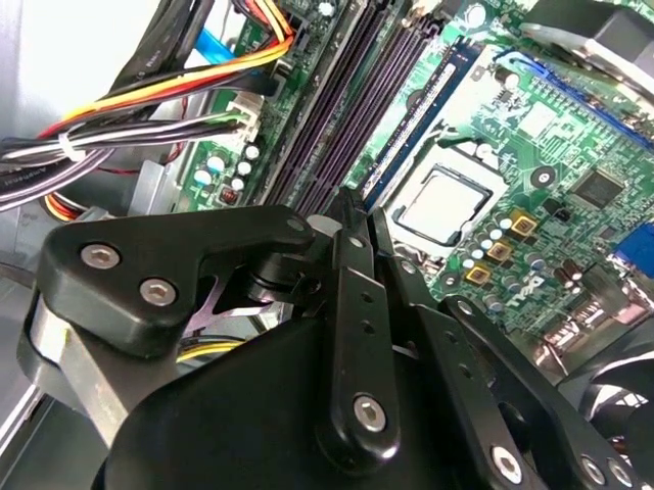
1. What's the range from the camera to the spot at pixel (474, 290), in inches? Format: JSON
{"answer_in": 9.5}
2. Estimate how far from the lens the spot at pixel (398, 284) is. Report lengths in inches. Format: JSON
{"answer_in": 4.7}
3. From the camera's viewpoint, is the spot at pixel (598, 46) closer in than the spot at pixel (182, 276)? Format: JSON
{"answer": false}
